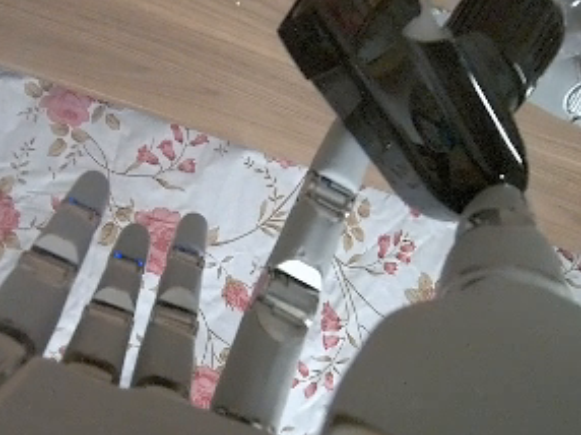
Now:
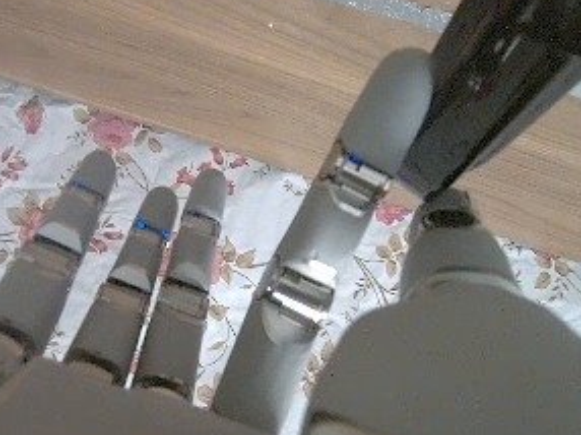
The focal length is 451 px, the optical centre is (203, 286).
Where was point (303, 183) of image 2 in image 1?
[266, 165]
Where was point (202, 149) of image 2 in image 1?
[162, 126]
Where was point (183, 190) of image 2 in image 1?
[145, 168]
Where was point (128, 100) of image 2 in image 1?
[84, 74]
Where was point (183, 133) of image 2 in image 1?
[143, 109]
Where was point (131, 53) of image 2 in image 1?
[89, 26]
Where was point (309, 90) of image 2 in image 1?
[274, 69]
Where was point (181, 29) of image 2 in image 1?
[145, 3]
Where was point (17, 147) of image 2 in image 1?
out of view
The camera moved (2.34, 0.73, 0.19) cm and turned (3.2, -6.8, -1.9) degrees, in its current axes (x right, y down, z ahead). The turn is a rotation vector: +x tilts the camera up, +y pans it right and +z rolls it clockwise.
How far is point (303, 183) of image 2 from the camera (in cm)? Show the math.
Match in image 1: (266, 165)
Lens distortion: small, but non-square pixels can throw off triangulation
Depth by eye ≈ 58.4 cm
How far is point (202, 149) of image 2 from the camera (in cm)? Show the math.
Match in image 1: (162, 126)
Lens distortion: small, but non-square pixels can throw off triangulation
Depth by eye ≈ 58.7 cm
